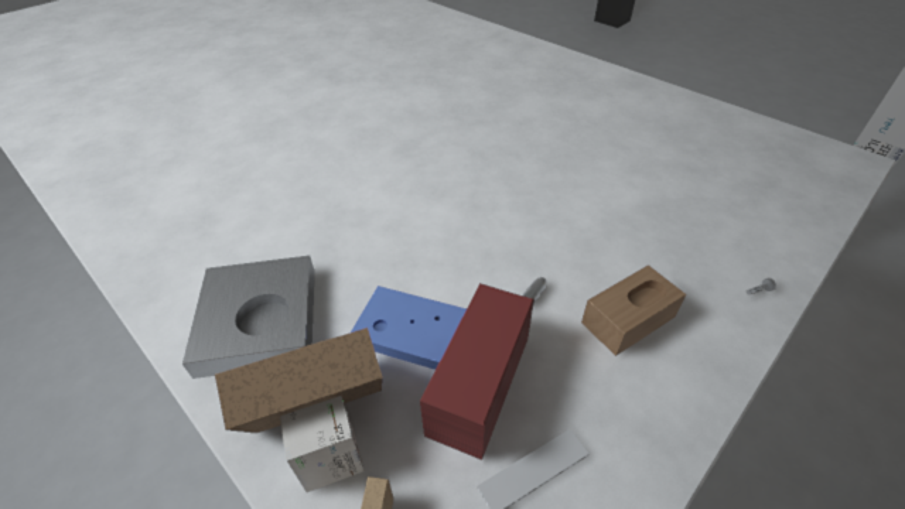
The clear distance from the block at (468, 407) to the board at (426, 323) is 8 mm.
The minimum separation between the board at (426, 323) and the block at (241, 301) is 33 mm.
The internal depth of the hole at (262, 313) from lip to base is 13 mm.
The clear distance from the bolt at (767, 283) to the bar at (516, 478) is 224 mm.
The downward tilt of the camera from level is 45°.
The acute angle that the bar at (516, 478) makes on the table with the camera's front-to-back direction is 61°.
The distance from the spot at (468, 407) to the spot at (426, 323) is 115 mm.
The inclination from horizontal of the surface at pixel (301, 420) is 0°.
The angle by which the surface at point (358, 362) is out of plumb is 65°.
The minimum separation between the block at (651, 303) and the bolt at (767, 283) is 76 mm.
